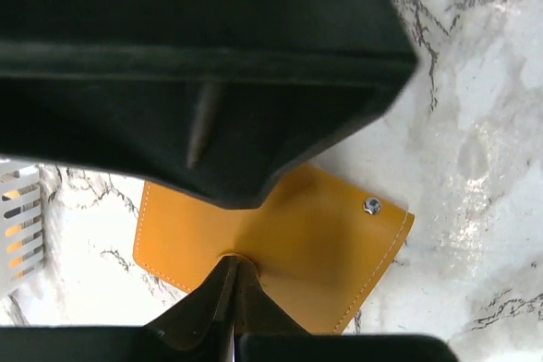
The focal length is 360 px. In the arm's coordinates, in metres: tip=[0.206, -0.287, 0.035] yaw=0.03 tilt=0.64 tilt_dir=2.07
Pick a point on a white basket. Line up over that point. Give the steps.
White basket: at (12, 253)
Where the gripper would land: (251, 251)
Offset right in the image ≈ -0.122 m
Offset up in the image ≈ -0.006 m
Image right, in the arm's axes = (cos(yaw), sin(yaw)) = (cos(0.03), sin(0.03)) = (1.000, 0.030)
Image up, in the arm's axes = (-sin(yaw), cos(yaw)) = (-0.030, 1.000)
Move = offset right · image right + offset up · image up = -0.122 · (1.000, 0.030) + (-0.006) · (-0.030, 1.000) = (-0.122, -0.010) m
Target = tip + move = (0.206, -0.287) + (-0.122, -0.010) = (0.084, -0.297) m
Distance to move = √((-0.122)² + (-0.010)²) = 0.122 m
Already lined up (within 0.02 m)? 0.122 ≥ 0.02, so no
